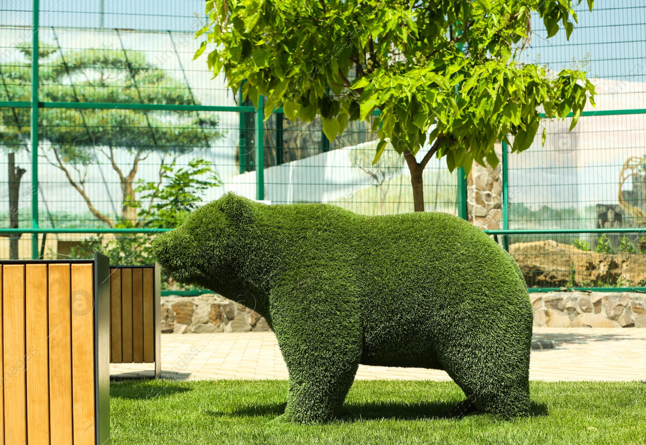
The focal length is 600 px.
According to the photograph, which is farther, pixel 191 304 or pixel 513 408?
pixel 191 304

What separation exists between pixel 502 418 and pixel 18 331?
3.20 m

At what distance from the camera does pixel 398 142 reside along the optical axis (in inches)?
260

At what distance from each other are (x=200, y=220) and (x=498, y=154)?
906 cm

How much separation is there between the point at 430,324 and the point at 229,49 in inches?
138

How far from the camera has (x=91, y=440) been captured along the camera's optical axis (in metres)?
3.13

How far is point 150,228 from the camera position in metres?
11.1

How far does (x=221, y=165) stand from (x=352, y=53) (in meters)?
5.71

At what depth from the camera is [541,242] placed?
11.7 m

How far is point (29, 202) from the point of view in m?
10.8

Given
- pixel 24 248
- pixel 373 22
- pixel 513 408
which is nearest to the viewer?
pixel 513 408

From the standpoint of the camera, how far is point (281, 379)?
6.68 m

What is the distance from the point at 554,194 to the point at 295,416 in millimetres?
9275

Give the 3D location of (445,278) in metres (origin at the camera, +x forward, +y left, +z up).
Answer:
(4.25, -0.87, -0.40)

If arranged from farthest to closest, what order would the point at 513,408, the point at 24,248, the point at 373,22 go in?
the point at 24,248 > the point at 373,22 > the point at 513,408

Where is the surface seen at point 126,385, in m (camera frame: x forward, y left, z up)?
(6.41, 2.11, -1.75)

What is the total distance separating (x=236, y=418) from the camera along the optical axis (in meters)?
4.70

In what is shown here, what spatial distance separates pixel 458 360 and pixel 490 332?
0.30 m

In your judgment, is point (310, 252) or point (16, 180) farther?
point (16, 180)

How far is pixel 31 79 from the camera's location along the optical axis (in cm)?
1119

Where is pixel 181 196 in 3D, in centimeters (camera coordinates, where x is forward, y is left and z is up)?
(1129, 267, 50)

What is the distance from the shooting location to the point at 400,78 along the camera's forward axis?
5.31 meters
